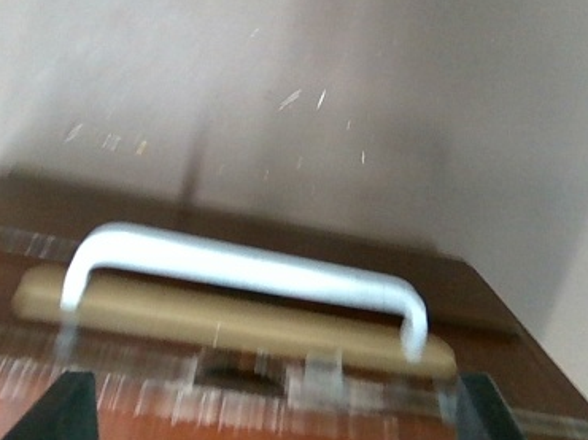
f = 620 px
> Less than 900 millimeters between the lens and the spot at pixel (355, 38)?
yes
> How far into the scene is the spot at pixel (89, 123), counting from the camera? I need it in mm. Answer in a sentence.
From where the picture was taken, the spot at pixel (89, 123) is about 405 millimeters away.
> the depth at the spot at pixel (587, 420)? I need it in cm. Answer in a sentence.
From the viewpoint of this photo, the spot at pixel (587, 420) is 27.6 centimeters away.
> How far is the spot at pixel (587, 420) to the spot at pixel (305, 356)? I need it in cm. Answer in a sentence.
The distance of the spot at pixel (587, 420) from the spot at pixel (305, 356) is about 12.9 centimeters.
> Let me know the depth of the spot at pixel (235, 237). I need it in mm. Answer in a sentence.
The camera is separated from the spot at pixel (235, 237) by 390 millimeters.
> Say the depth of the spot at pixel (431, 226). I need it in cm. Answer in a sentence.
The camera sees the spot at pixel (431, 226) at a depth of 45.0 centimeters.
